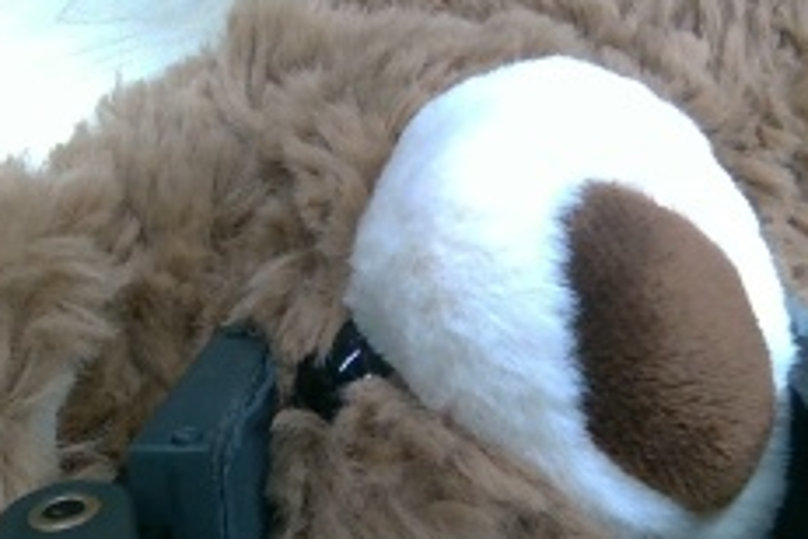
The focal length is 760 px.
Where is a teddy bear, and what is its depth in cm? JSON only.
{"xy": [536, 138], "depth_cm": 8.3}
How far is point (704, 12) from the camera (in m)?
0.141
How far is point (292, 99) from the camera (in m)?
0.102
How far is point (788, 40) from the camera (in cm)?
14.7
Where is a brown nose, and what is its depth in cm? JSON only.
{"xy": [669, 344], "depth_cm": 7.7}
